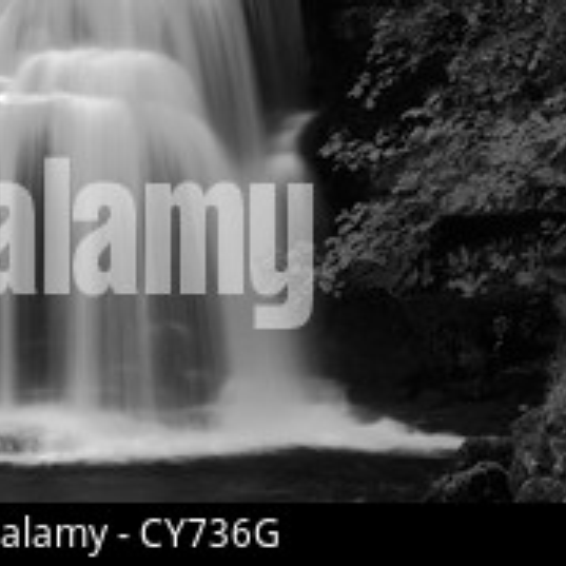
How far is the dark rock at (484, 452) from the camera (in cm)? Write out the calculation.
Opposite edges: (455, 454), (513, 451)
Physical size ≈ 38.4 cm
Size in the image = sqrt((513 - 455)^2 + (454 - 451)^2) = 58 px
Focal length ≈ 1200 px
Depth = focal length * physical size / size in the image = 1200 * 38.4 / 58 = 794.5 cm
